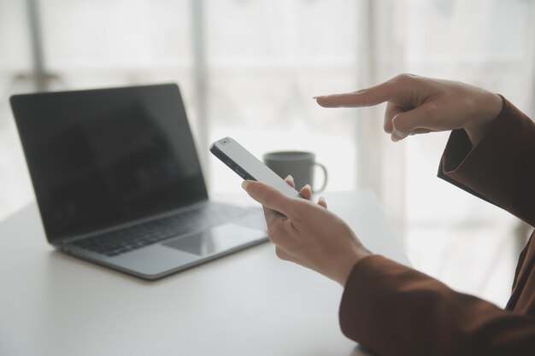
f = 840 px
Judging by the image, how wide do you think the laptop is? Reply in plain English.
Answer: 25.5cm wide.
Quick one: depth of the gray mug? Reply in plain English.
Answer: Looks like 120.4cm.
How far does the laptop trackpad extend at its longest? Reply in plain English.
Answer: About 13.3cm, I think.
wondering how long the gray mug is
Reply in plain English.
Answer: Roughly 9.7cm at its longest.
Tell me the actual length of the laptop. Reply in plain English.
Answer: About 36.2cm.
